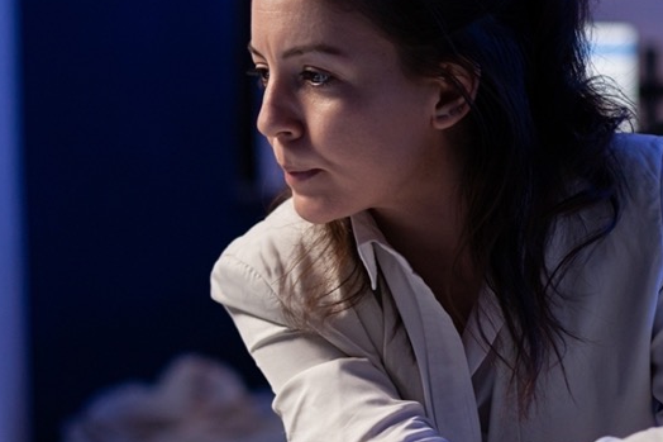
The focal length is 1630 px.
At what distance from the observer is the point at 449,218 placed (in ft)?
4.47

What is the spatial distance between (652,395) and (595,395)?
0.05m

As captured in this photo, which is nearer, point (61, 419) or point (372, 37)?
point (372, 37)

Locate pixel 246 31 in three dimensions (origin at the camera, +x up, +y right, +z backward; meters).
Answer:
(0.48, -0.21, -4.13)

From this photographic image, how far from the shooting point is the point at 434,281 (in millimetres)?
1372

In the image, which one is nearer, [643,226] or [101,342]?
[643,226]

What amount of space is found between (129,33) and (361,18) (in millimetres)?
2968

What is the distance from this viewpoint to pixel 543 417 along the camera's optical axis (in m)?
1.28

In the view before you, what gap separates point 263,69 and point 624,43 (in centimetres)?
293

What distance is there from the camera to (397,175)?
4.20ft

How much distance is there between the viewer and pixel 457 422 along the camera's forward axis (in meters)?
1.26

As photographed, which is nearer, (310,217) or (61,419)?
(310,217)

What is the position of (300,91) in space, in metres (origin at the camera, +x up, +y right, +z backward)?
(0.10, -0.02, -1.25)

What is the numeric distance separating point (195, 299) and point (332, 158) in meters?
3.00

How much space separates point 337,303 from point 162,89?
9.71ft

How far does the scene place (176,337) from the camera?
4225mm

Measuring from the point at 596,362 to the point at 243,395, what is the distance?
2478 millimetres

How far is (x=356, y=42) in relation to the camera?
1259mm

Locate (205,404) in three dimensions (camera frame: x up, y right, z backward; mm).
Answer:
(-414, -284, -3665)

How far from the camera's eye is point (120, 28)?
416cm

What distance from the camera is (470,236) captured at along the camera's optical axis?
1311mm
